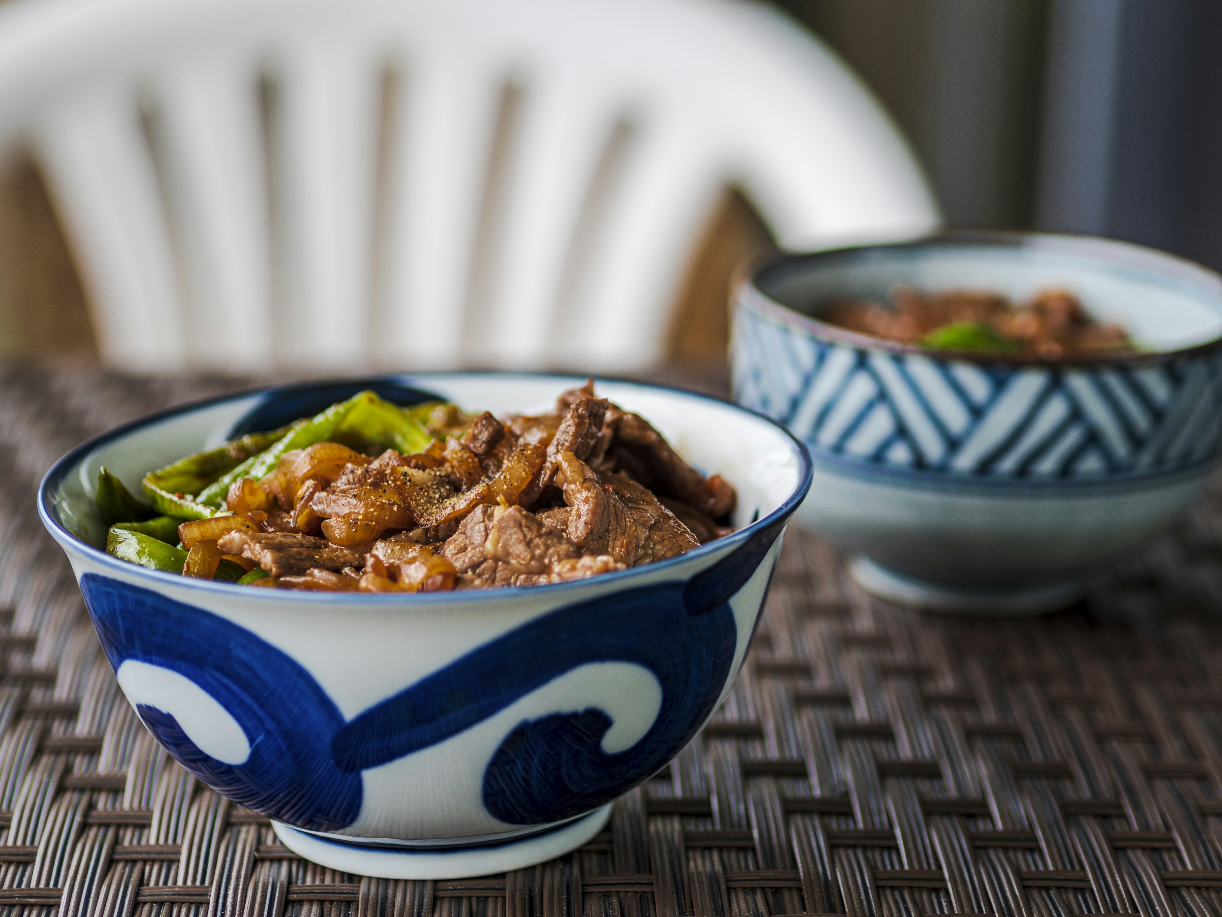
Input: Estimate depth: the caramelized onion slice seen at [319, 465].
Output: about 408 mm
Input: Quick one: depth of the green pepper slice seen at [202, 474]?
Output: about 424 mm
Input: The blue and white ceramic bowl seen at [430, 668] — depth?
Output: about 345 mm
Input: What's the camera's distance to point [876, 358]?
Output: about 485 mm
Input: farther from camera: the cooked beef slice seen at [516, 551] than point [1011, 394]?
Output: no
Input: Is the bowl foot seen at [438, 857] less than 800 mm from the camera?
Output: yes
